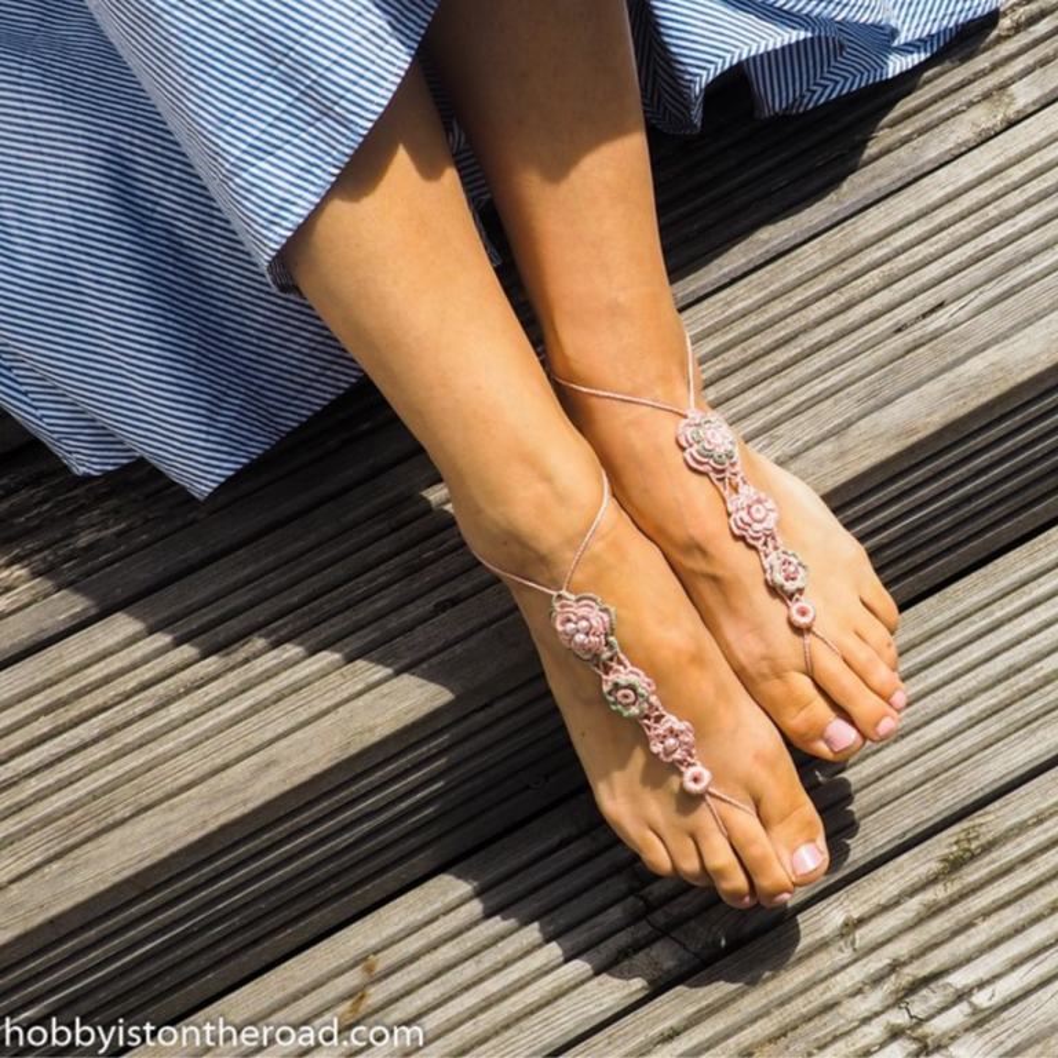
What's the distance from my viewpoint to the crochet barefoot sandal at (x=621, y=675)?
Approx. 0.847 m.

